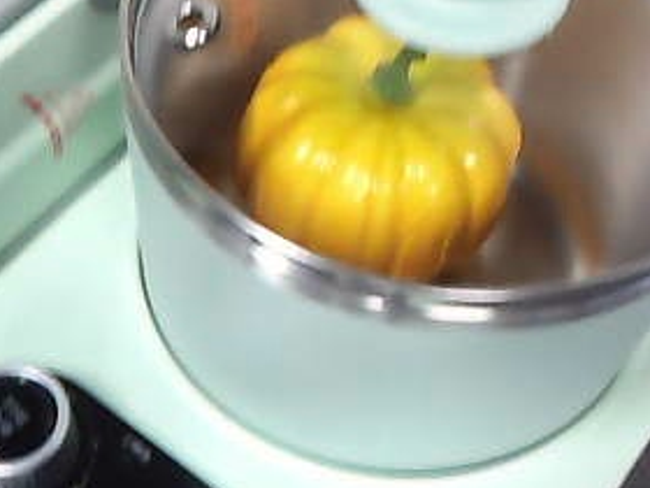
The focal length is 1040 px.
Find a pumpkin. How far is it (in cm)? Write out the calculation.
Location: (381, 145)
Edge pixels: (248, 101), (504, 193)
Size in pixels = √((504 - 248)² + (193 - 101)²) = 272 px
Physical size ≈ 7.8 cm
Depth = focal length × physical size / size in pixels = 1040 × 7.8 / 272 = 29.8 cm
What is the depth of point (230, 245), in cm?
23.4
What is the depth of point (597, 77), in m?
0.290
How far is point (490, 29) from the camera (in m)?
0.231
